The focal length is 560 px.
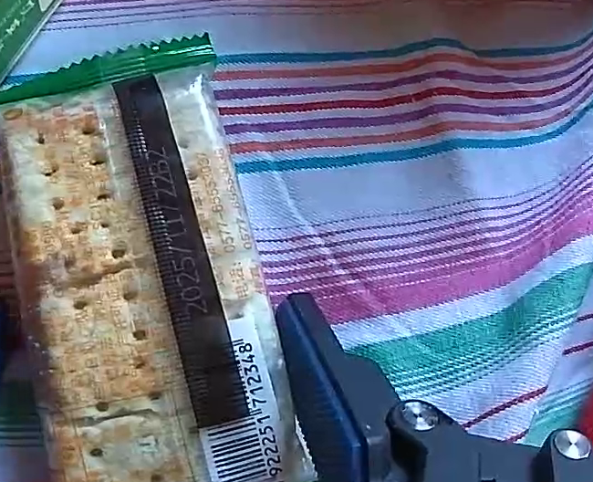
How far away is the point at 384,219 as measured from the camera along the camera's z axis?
138mm

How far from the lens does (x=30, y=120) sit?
0.347 ft

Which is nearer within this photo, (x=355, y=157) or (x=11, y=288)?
(x=11, y=288)

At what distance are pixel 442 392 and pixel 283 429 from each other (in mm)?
45

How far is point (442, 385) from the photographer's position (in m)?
0.128

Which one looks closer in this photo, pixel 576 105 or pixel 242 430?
pixel 242 430

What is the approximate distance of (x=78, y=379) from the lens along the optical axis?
0.311 feet

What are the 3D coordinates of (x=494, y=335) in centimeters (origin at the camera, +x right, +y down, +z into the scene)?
(5.0, 2.4, 13.2)

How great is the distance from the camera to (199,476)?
0.096 m

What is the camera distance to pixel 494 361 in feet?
0.418

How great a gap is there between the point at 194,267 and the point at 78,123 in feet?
0.128

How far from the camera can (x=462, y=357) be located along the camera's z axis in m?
0.131

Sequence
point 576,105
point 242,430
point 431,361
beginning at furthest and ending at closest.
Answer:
1. point 576,105
2. point 431,361
3. point 242,430

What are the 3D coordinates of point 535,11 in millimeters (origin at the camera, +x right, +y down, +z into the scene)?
(86, -72, 169)

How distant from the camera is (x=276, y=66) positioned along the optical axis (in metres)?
0.143

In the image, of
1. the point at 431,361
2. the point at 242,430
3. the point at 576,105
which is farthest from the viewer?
the point at 576,105

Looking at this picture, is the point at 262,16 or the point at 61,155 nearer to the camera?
the point at 61,155

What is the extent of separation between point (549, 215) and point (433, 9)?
0.070 meters

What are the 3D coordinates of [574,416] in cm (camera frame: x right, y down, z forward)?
(7.8, 4.8, 13.4)

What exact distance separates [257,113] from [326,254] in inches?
1.53

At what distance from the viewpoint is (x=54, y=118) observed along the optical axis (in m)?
0.107

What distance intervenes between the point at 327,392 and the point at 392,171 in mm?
68
